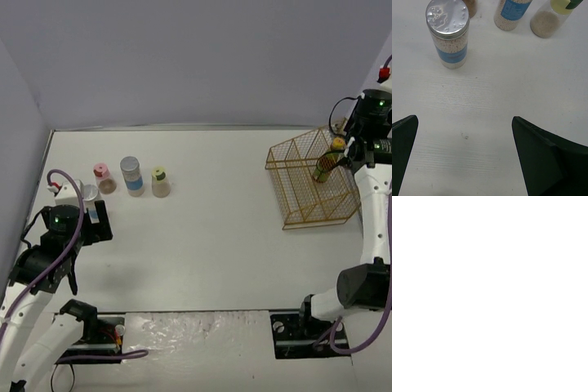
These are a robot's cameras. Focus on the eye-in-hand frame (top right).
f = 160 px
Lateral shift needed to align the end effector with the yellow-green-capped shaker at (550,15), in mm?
160 mm right to line up with the yellow-green-capped shaker at (550,15).
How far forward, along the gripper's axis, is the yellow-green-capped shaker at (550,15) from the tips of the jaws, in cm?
Close to 23.9 cm.
